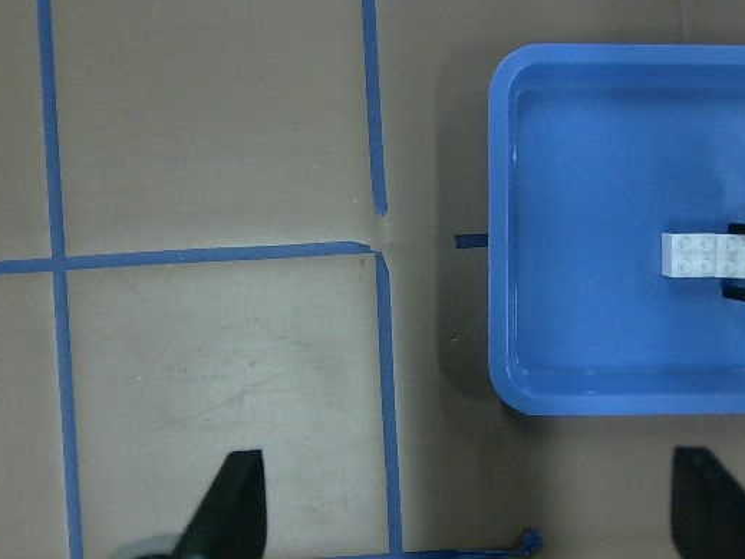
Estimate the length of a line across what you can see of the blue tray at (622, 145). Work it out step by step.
True size ≈ 26.4 cm
Edges: (682, 46), (682, 413)
Size in the image = 413 − 46 = 367 px
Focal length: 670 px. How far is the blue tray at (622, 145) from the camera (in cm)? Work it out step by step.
Distance = focal length × true size ÷ size in the image = 670 × 26.4 ÷ 367 = 48.2 cm
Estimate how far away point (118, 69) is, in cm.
49.4
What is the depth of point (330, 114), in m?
0.500
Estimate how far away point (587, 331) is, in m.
0.509
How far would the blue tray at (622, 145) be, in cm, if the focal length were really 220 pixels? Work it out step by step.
Distance = focal length × true size ÷ size in the image = 220 × 26.4 ÷ 367 = 15.8 cm
